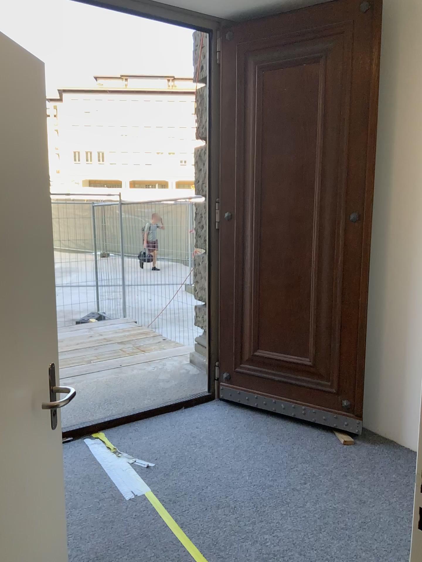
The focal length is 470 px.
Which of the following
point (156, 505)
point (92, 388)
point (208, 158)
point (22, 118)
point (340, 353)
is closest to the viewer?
point (22, 118)

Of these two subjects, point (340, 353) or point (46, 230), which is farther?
point (340, 353)

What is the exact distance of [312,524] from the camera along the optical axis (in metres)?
2.34

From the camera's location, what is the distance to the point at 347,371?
125 inches

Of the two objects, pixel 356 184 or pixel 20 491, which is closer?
pixel 20 491

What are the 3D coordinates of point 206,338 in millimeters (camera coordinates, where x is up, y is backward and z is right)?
(-529, -3922, -29)

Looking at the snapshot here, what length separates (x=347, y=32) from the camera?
294cm

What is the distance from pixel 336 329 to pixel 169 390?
156 centimetres

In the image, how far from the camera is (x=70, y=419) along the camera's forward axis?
336cm

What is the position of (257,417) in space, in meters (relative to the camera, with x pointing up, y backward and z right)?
(-1.07, -3.53, 0.35)

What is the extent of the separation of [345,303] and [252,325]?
734 millimetres

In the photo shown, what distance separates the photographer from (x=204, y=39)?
3.59 m

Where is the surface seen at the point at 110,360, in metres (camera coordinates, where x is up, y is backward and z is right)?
(-0.87, -4.76, -1.02)

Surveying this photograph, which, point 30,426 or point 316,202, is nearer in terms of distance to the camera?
point 30,426

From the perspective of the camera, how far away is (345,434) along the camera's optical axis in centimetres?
319

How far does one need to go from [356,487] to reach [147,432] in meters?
1.41

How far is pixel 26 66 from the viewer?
1.26 meters

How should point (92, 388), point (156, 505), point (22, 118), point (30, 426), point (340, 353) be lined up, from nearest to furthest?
point (22, 118)
point (30, 426)
point (156, 505)
point (340, 353)
point (92, 388)

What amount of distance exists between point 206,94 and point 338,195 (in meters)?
1.36

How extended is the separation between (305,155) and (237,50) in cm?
94

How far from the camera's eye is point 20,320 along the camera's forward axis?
125 cm

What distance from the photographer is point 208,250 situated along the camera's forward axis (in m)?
3.81

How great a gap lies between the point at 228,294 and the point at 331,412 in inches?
45.6
